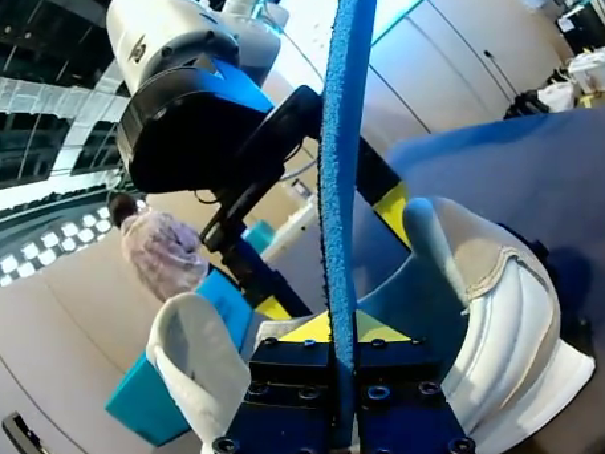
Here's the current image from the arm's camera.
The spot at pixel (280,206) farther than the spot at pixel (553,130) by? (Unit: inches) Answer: 79 inches.
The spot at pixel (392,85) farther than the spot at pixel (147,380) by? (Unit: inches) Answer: 58 inches.
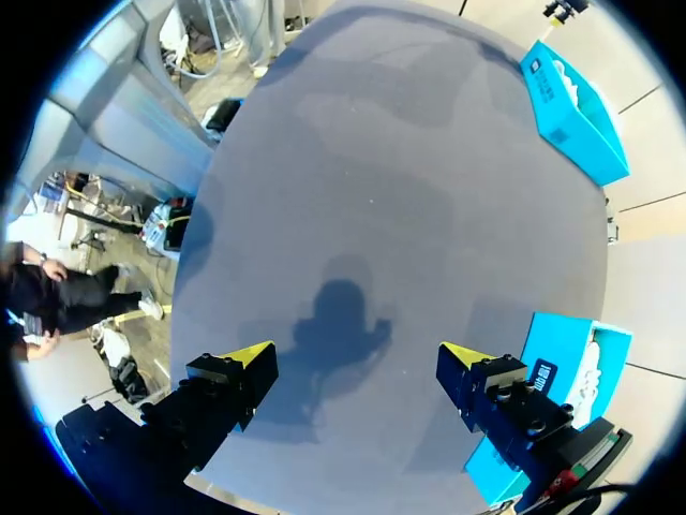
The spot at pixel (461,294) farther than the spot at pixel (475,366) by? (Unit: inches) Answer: 9 inches.
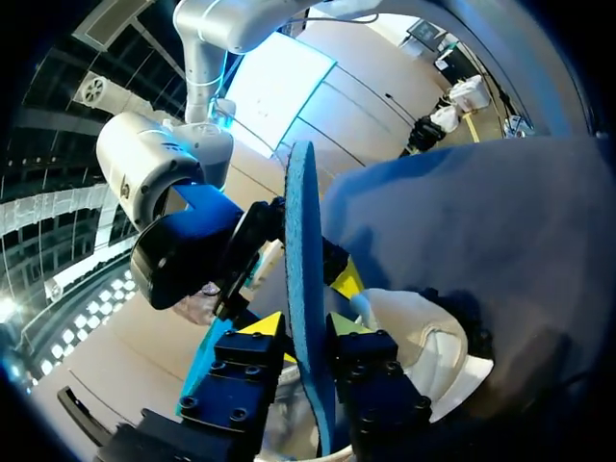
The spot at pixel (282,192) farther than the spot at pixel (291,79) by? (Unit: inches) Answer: 37 inches.
